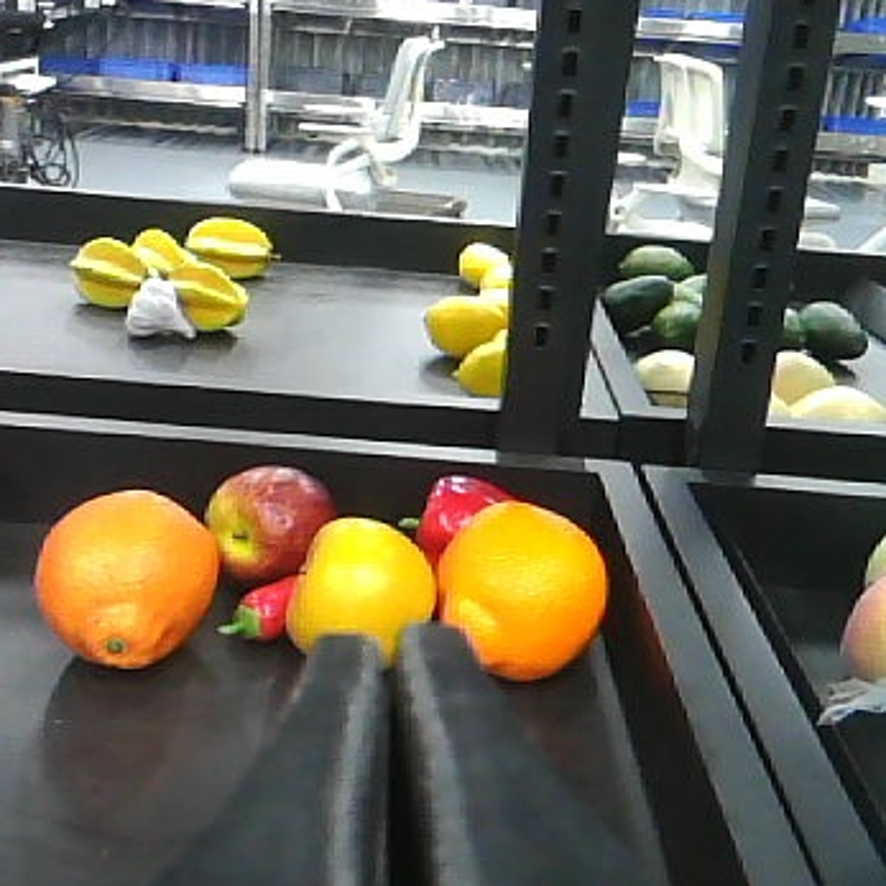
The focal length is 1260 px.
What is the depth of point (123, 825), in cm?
55.6
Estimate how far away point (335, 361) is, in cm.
123.1
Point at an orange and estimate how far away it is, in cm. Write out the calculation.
Position in the image: (126, 578)
Edges: (62, 639), (188, 513)
Size in pixels = √((188 - 62)² + (639 - 513)²) = 178 px
Physical size ≈ 9.1 cm
Distance from the camera = focal length · physical size / size in pixels = 1260 · 9.1 / 178 = 64.4 cm
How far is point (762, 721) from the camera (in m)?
0.549
